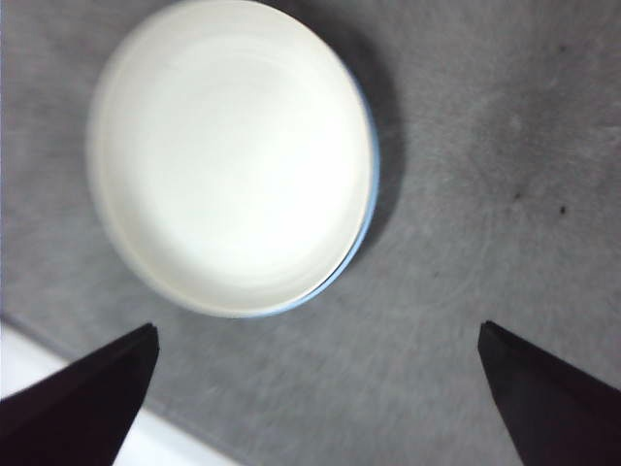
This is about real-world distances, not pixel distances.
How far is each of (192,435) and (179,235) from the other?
16.8 cm

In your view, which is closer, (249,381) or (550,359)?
(550,359)

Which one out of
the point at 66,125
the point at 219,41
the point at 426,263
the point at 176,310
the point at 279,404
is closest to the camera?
the point at 426,263

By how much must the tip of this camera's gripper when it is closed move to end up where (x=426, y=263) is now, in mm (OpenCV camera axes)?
(67, -10, 150)

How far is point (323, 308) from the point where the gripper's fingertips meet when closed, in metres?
0.184

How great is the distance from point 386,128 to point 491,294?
0.392 ft

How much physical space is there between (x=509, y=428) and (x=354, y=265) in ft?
0.620

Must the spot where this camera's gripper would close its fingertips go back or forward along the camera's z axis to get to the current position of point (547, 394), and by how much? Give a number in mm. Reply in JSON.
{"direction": "back", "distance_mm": 32}

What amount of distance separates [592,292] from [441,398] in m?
0.109

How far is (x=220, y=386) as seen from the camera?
348mm

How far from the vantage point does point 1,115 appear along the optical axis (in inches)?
16.47

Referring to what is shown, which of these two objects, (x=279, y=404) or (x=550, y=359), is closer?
(x=550, y=359)

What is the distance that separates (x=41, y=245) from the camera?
16.32 inches

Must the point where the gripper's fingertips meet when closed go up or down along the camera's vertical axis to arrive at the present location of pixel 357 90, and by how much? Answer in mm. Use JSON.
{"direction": "up", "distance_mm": 110}

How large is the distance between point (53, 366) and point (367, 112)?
1.264 ft

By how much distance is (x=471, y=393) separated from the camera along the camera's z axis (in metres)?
0.272

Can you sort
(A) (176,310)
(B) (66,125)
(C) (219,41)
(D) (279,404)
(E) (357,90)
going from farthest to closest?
1. (B) (66,125)
2. (A) (176,310)
3. (D) (279,404)
4. (C) (219,41)
5. (E) (357,90)

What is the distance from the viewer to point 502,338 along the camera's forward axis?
0.359 ft

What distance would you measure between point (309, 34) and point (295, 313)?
7.24 inches

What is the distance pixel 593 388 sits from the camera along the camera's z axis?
8.5 cm

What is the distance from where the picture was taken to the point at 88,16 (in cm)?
36.2

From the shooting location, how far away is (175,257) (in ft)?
1.090

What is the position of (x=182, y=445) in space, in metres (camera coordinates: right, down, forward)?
(-0.113, 0.178, 0.367)

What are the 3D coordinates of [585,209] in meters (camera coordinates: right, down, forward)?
(0.145, -0.012, 0.239)

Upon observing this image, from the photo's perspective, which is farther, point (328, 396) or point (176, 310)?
point (176, 310)

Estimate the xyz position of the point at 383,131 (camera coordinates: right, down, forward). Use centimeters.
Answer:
(4.1, -6.3, 27.7)

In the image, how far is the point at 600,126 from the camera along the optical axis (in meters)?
0.232
